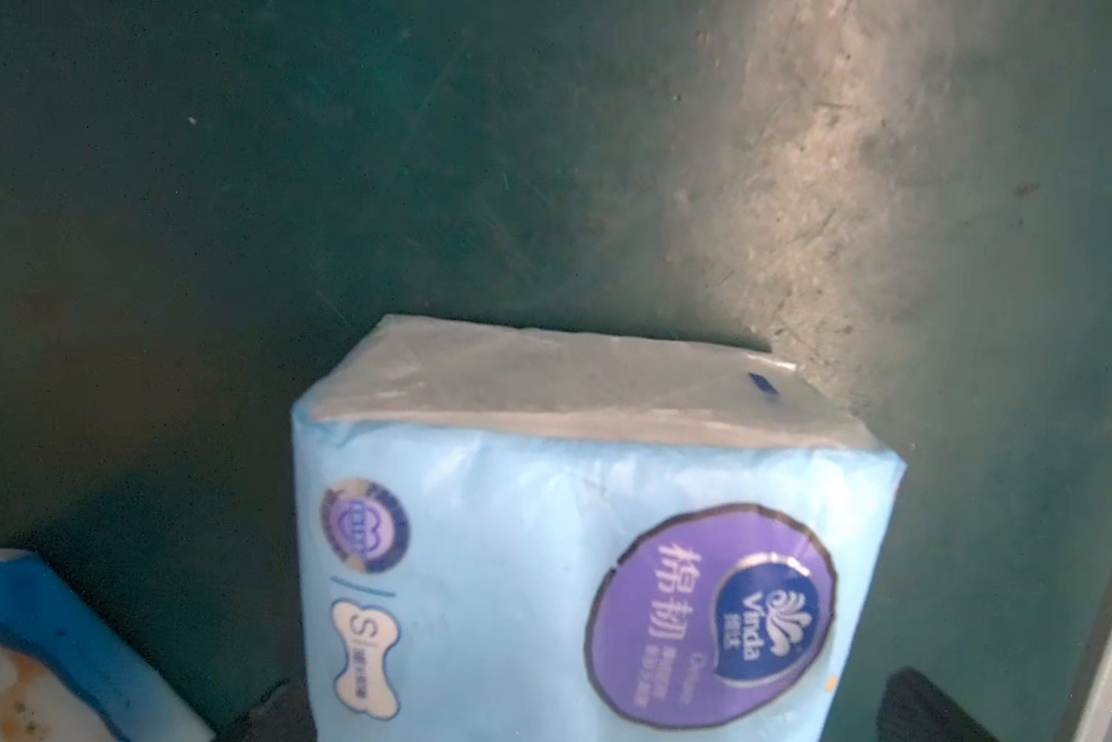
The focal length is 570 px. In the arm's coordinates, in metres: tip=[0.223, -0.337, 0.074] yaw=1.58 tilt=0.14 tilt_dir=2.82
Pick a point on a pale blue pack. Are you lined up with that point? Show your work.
Pale blue pack: pixel (593, 520)
Where the gripper would land: (593, 660)
Gap right in the picture ≈ 0.000 m
Gap up in the picture ≈ 0.026 m
Picture right, in the arm's axes = (cos(yaw), sin(yaw)) = (cos(1.58), sin(1.58)) = (-0.009, 1.000)
Picture up, in the arm's axes = (-sin(yaw), cos(yaw)) = (-1.000, -0.009)
Move = gap right × picture right + gap up × picture up = 0.000 × (-0.009, 1.000) + 0.026 × (-1.000, -0.009) = (-0.026, 0.000) m
Goal = tip + move = (0.223, -0.337) + (-0.026, 0.000) = (0.197, -0.337) m
Distance to move = √((-0.026)² + 0.000²) = 0.026 m
Lined up (within 0.02 m)? 0.026 ≥ 0.02, so no
